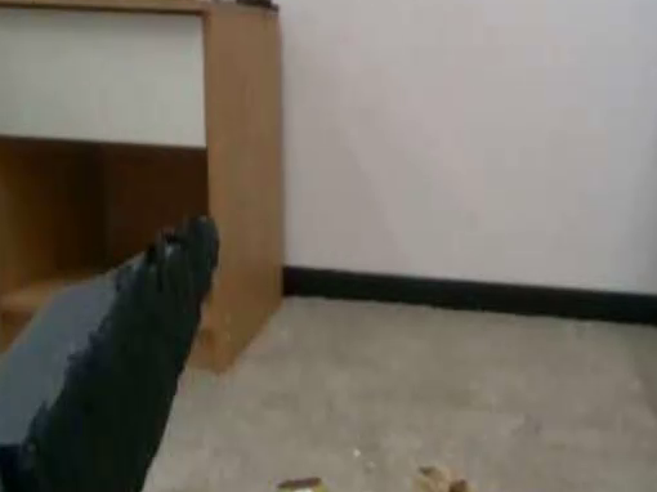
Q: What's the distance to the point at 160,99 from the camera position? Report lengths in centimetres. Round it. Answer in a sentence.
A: The point at 160,99 is at a depth of 98 centimetres.
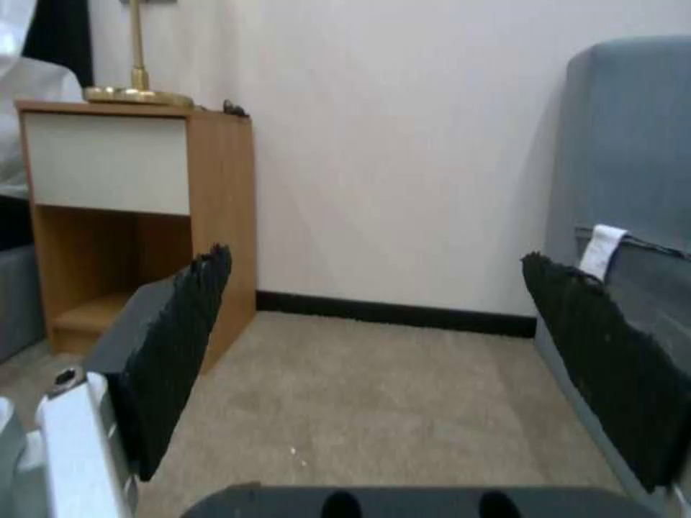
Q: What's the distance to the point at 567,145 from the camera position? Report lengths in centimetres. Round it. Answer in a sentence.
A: The point at 567,145 is at a depth of 84 centimetres.
